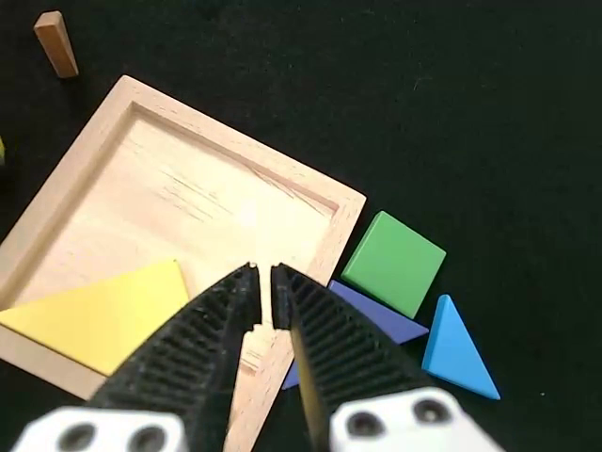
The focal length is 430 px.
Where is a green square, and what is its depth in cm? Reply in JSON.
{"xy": [393, 264], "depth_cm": 18.7}
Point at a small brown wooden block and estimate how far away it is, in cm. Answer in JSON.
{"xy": [51, 32], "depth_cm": 16.6}
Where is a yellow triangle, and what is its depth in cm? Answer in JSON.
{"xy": [95, 324], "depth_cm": 16.5}
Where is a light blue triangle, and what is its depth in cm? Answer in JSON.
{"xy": [452, 358], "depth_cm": 18.2}
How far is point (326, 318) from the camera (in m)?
0.106
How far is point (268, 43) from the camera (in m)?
0.214
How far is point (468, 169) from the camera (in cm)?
21.6
